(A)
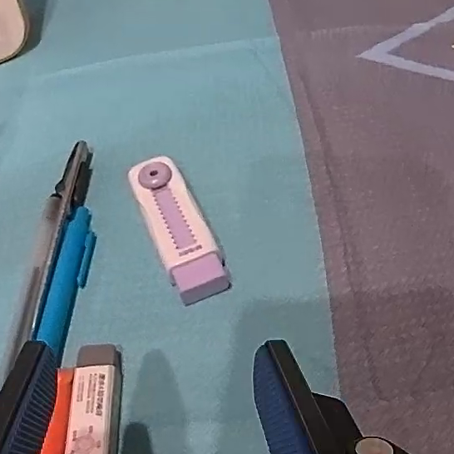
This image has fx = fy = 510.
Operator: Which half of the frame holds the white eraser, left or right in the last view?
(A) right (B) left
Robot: (B)
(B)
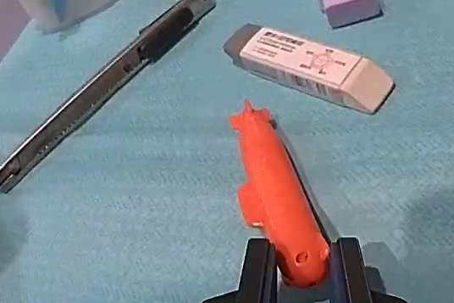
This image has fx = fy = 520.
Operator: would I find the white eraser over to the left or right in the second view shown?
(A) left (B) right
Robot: (B)
